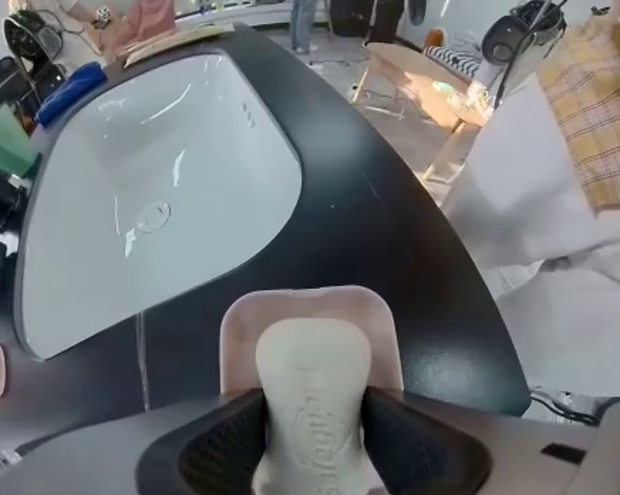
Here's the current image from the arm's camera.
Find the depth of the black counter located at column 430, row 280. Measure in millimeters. 131 mm
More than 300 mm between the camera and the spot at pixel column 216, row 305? no
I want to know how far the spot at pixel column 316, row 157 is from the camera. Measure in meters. 0.178 m
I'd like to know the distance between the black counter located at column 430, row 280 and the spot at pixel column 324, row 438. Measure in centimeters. 11.4 cm
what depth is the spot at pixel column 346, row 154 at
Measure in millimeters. 180 mm
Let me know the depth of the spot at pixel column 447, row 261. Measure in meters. 0.137 m
